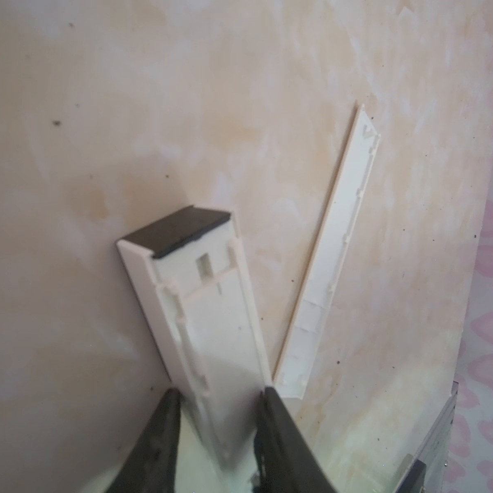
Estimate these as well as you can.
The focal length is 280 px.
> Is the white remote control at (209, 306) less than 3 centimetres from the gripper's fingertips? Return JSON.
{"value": false}
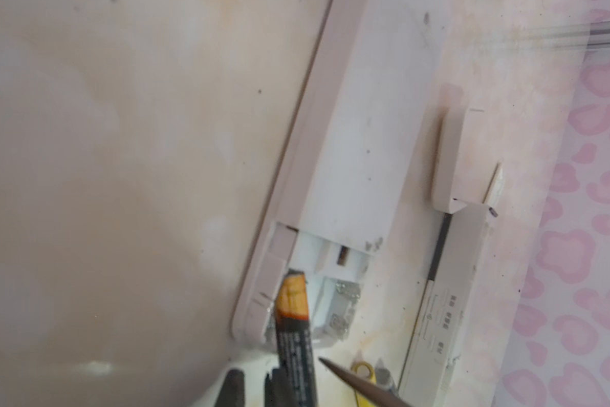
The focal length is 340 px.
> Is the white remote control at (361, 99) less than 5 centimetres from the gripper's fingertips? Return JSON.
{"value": false}
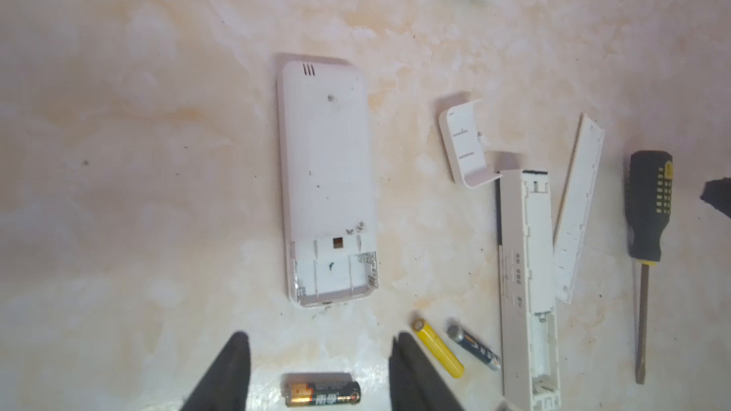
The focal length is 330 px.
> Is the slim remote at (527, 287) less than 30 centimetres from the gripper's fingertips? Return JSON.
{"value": true}
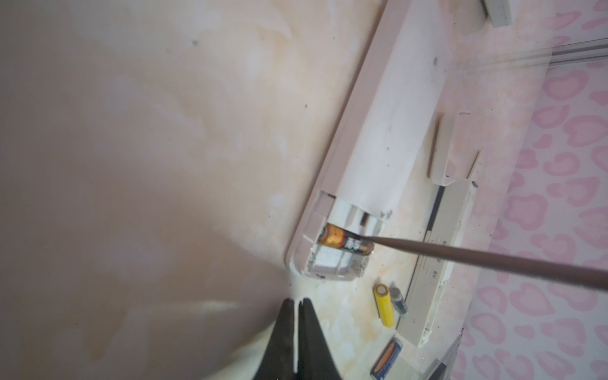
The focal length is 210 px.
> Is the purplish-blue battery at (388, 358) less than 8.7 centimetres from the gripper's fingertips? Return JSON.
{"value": false}
